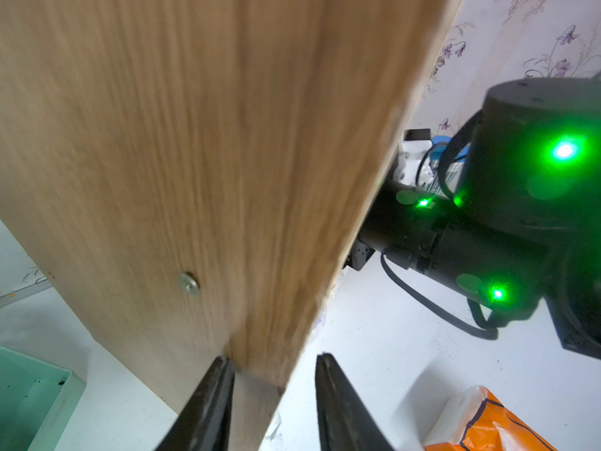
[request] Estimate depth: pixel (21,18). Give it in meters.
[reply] 0.054m
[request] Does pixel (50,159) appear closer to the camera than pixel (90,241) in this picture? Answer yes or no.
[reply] yes
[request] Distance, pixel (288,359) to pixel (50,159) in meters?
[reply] 0.105m
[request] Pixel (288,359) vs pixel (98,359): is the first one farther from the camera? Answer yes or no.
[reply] no
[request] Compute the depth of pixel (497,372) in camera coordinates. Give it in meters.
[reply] 0.429m
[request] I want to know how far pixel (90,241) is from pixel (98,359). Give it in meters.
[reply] 0.320m
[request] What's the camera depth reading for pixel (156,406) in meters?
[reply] 0.297m
